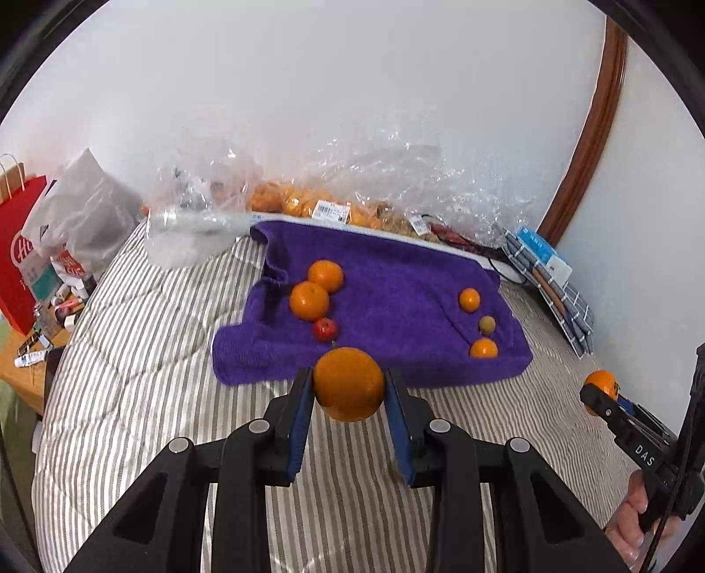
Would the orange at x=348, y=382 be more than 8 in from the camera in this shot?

nope

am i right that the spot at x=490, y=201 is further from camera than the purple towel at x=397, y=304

yep

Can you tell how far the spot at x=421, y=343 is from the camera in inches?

11.8

